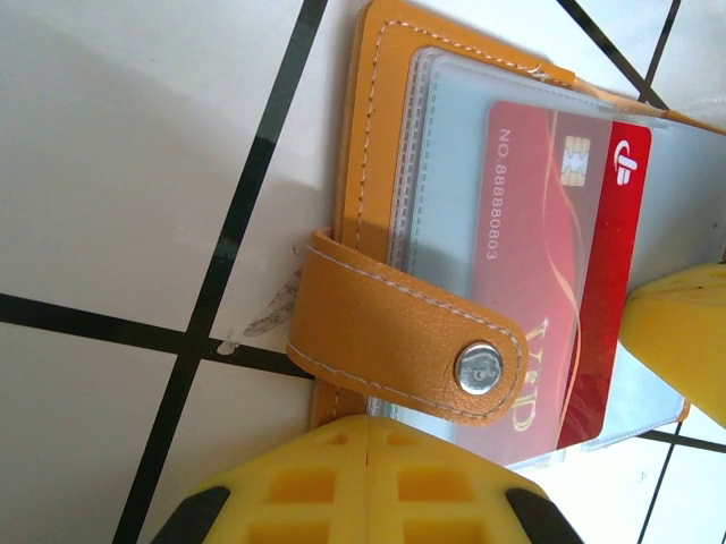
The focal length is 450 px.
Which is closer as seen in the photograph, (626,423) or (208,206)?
(208,206)

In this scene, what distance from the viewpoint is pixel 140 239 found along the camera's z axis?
6.9 cm

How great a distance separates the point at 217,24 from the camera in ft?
0.226

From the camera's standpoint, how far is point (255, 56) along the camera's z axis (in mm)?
73

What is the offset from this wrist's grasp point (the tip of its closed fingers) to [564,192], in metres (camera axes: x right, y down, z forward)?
(0.045, -0.053, 0.008)

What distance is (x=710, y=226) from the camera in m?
0.143

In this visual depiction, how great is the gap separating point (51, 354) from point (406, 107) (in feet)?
0.230

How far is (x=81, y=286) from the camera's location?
0.215 feet

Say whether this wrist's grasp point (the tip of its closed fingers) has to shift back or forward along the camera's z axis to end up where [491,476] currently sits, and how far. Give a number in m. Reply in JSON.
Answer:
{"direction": "back", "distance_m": 0.026}

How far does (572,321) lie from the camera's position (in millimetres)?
112

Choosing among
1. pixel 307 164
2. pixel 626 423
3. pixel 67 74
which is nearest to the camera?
pixel 67 74

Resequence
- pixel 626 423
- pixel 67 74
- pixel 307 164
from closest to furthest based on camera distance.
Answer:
pixel 67 74 < pixel 307 164 < pixel 626 423

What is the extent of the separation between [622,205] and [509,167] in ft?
0.137

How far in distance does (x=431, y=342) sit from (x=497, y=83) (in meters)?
0.053

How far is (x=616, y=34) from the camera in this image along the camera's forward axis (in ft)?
0.391

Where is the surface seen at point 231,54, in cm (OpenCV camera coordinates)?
(-2.0, -3.5, 7.1)

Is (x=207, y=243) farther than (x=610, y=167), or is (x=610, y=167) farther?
(x=610, y=167)

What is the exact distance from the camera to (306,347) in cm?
7.4

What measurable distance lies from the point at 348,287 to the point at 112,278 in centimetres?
3.6

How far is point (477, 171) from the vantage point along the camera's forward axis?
89 millimetres

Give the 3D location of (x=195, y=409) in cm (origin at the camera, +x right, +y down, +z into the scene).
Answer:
(-2.9, 2.4, 7.8)

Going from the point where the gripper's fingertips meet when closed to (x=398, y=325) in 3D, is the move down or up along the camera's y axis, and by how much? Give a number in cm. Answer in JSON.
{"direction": "up", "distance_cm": 2.6}

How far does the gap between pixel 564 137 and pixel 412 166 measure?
0.040 metres

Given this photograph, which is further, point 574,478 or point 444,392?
point 574,478

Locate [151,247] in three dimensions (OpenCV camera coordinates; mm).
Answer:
(-33, -4, 70)

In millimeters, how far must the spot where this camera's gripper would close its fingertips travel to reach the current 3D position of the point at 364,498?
31
